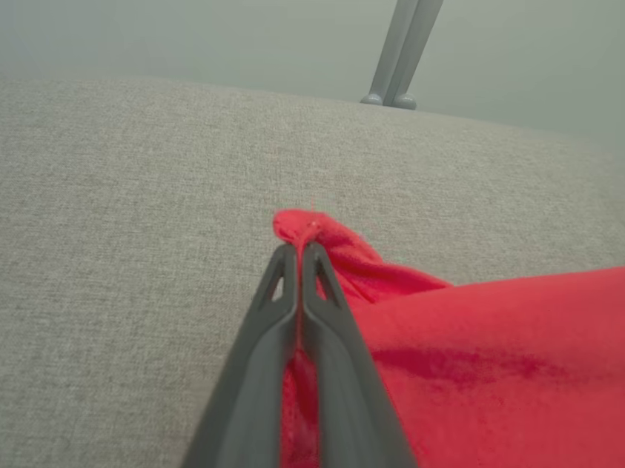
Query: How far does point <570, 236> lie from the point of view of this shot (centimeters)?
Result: 22 cm.
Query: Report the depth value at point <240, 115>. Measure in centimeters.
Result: 25 cm.
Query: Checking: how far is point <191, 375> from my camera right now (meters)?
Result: 0.12 m.
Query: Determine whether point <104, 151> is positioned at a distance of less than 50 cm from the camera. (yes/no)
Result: Yes.
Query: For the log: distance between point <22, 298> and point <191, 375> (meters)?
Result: 0.07 m.
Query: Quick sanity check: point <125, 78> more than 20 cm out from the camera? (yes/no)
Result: Yes.
